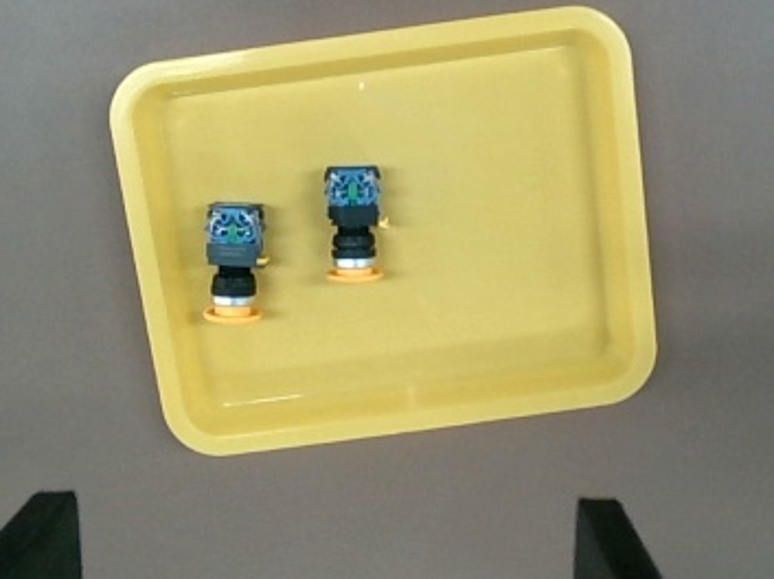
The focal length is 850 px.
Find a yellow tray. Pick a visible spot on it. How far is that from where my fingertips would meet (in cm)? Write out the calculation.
Where the fingertips would meet: pixel (337, 518), depth ≈ 16.4 cm
Yellow tray: pixel (566, 338), depth ≈ 59.4 cm
Ahead = object depth - fingertip depth = 59.4 - 16.4 = 43.0 cm
Right of the fingertips ≈ 13.2 cm
Down from the fingertips ≈ 3.1 cm
Straight-line distance = √(ahead² + right² + down²) = √(43.0² + 13.2² + 3.1²) = 45.1 cm
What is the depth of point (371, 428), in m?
0.58
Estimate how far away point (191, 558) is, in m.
0.61
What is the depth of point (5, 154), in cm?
56.9
